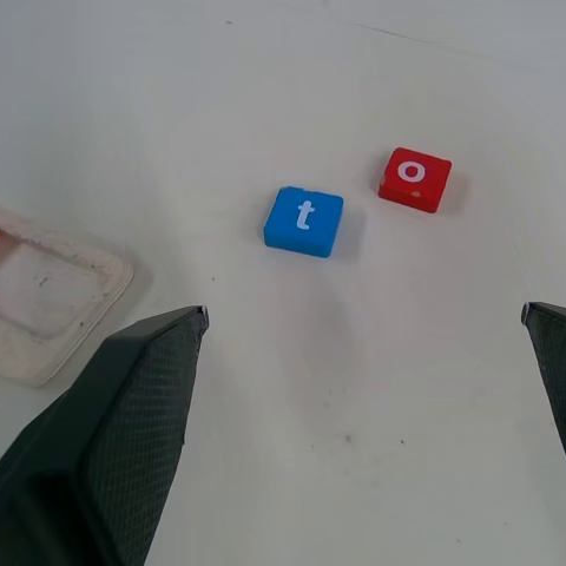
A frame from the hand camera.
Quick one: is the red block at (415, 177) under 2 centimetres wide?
No.

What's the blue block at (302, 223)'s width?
Something like 3.2 centimetres.

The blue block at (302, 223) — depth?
That's 21.4 centimetres.

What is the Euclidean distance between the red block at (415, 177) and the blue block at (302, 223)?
Roughly 6.4 centimetres in a straight line.

